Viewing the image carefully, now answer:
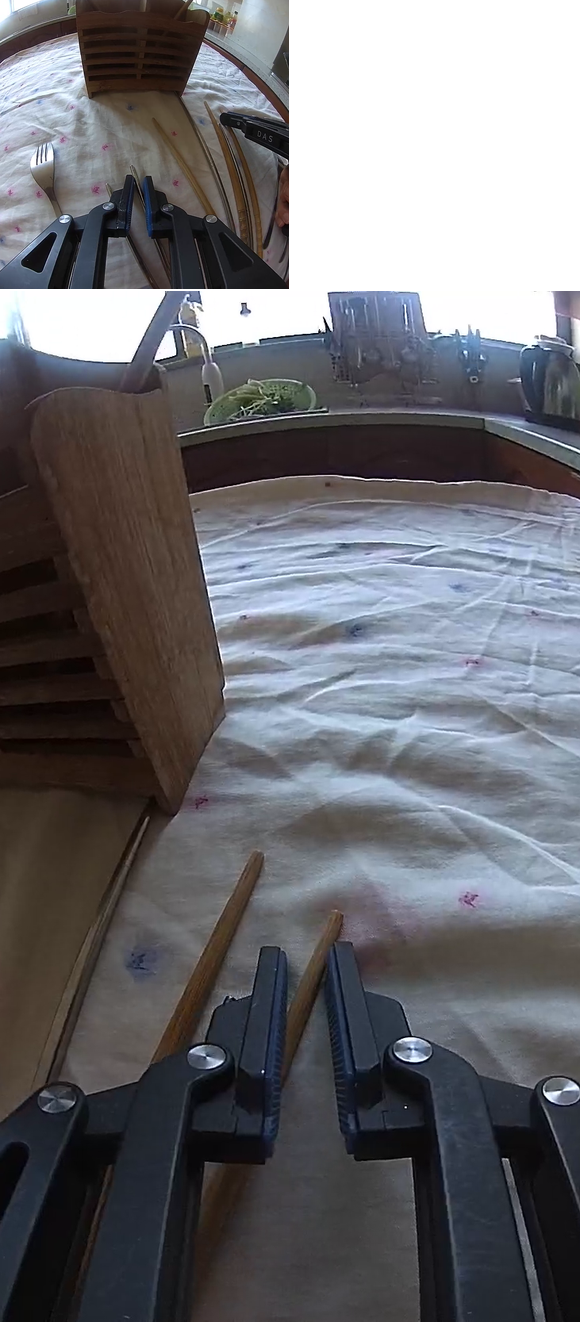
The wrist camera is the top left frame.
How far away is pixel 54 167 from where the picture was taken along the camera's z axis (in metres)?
0.119

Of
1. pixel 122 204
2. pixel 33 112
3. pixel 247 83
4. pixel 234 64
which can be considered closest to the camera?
pixel 122 204

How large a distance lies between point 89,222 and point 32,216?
8.5 cm

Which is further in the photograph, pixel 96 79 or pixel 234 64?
pixel 234 64

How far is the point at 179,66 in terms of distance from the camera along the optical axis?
0.538 ft

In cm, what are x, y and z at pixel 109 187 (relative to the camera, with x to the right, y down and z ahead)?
(-3.1, 3.8, 12.0)

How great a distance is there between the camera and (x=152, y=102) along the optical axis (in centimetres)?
18.6

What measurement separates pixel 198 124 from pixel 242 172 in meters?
0.088

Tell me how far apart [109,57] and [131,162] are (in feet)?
0.398

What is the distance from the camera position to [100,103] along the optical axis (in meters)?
0.173

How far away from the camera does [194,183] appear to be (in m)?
0.133

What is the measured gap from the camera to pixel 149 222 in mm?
71

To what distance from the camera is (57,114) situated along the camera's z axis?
154 mm

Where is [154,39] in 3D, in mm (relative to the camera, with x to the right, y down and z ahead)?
(13, -117, 127)

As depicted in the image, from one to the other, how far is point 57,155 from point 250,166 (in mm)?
240

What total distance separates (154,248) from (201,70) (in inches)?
13.41

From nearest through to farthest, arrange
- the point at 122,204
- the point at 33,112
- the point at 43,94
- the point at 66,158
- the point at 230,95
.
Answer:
1. the point at 122,204
2. the point at 66,158
3. the point at 33,112
4. the point at 43,94
5. the point at 230,95

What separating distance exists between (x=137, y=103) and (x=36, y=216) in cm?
17.6

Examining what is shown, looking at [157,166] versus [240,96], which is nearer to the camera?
[157,166]

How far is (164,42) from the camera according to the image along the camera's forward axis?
13.3cm

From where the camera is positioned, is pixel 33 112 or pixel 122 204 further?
pixel 33 112

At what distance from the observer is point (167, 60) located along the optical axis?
0.154 metres

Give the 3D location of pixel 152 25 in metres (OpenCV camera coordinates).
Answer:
(0.010, -0.126, 0.111)
